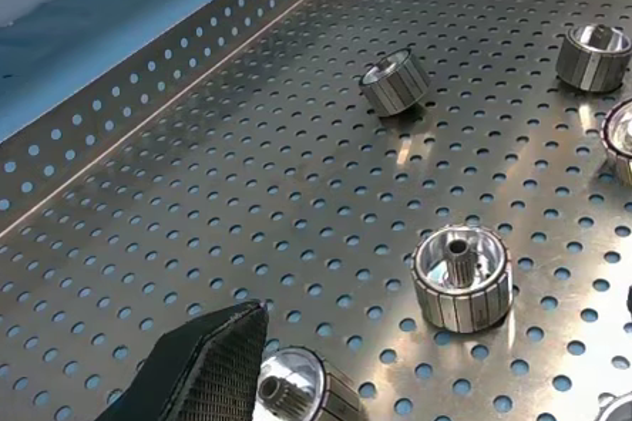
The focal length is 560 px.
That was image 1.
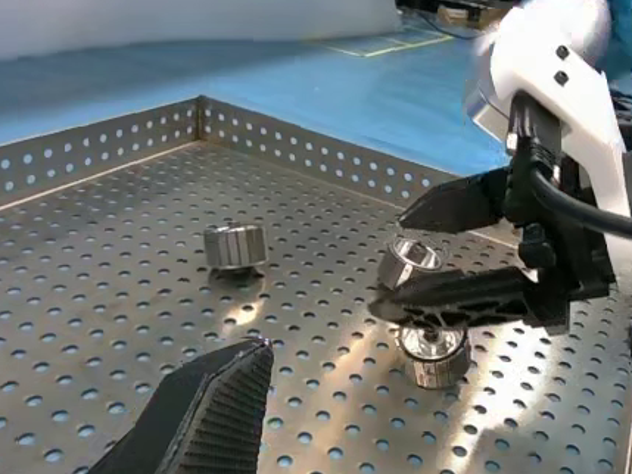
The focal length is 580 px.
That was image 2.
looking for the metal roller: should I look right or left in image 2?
Right
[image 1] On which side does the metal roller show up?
Right
